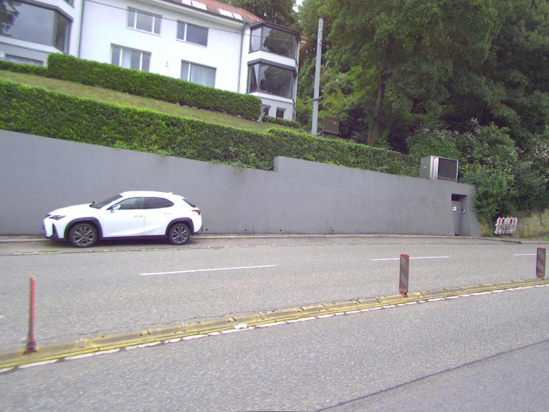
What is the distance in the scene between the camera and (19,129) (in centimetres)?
1101

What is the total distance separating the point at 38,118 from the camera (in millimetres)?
11208

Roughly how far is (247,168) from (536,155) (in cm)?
1778

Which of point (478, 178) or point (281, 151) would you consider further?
point (478, 178)

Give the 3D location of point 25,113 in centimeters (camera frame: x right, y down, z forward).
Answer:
(-815, -290, 1105)

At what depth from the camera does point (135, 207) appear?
987 centimetres

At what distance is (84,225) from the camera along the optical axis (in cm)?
920

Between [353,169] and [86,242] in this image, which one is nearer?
[86,242]

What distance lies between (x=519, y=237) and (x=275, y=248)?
46.1 feet

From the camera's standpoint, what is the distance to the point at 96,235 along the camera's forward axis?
9.88 metres

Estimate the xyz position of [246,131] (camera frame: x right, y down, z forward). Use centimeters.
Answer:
(-124, -316, 1498)

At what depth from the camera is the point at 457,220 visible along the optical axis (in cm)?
1926

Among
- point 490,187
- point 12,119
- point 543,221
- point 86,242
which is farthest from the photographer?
point 543,221

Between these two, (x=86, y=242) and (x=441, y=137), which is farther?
(x=441, y=137)

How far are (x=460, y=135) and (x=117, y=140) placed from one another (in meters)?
21.9

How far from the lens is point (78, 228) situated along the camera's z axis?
9.15 meters

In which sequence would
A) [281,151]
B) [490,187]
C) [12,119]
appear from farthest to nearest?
[490,187] > [281,151] > [12,119]

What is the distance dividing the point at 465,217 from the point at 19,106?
823 inches

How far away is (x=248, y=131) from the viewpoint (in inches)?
592

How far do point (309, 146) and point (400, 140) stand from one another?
49.1 feet

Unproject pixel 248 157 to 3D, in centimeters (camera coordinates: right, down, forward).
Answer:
(-117, -204, 1490)

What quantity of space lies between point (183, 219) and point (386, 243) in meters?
7.62

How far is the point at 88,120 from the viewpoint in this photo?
12.0 metres
